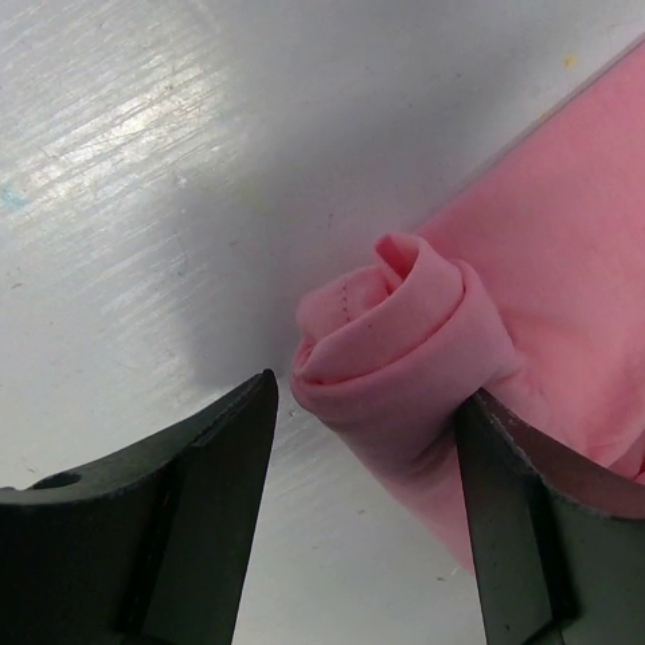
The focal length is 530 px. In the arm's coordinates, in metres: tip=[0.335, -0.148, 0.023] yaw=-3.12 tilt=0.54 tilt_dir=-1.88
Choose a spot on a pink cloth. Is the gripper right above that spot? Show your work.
Pink cloth: at (621, 281)
Going straight down, the gripper lands at: (364, 388)
Error right in the picture ≈ 0.082 m
Error up in the picture ≈ 0.025 m
Picture right, in the arm's axes = (cos(yaw), sin(yaw)) = (cos(-3.12), sin(-3.12)) = (-1.000, -0.022)
Picture up, in the arm's axes = (-sin(yaw), cos(yaw)) = (0.022, -1.000)
Move = error right · picture right + error up · picture up = 0.082 · (-1.000, -0.022) + 0.025 · (0.022, -1.000) = (-0.081, -0.027) m
Target = tip + move = (0.335, -0.148) + (-0.081, -0.027) = (0.254, -0.175) m
Length of the move = √((-0.081)² + (-0.027)²) = 0.085 m
Lined up (within 0.02 m)? 0.085 ≥ 0.02, so no
